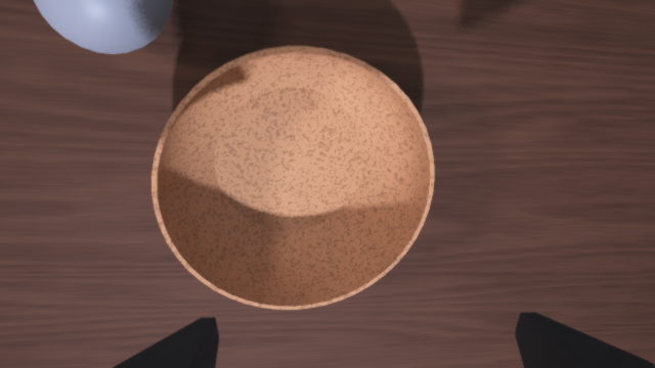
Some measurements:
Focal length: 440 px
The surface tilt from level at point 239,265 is 66 degrees.
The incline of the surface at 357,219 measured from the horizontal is 44 degrees.
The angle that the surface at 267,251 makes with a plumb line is 43 degrees.
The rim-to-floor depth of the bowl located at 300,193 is 3.3 centimeters.
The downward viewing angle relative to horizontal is 66 degrees.
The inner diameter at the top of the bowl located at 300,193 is 9.6 centimeters.
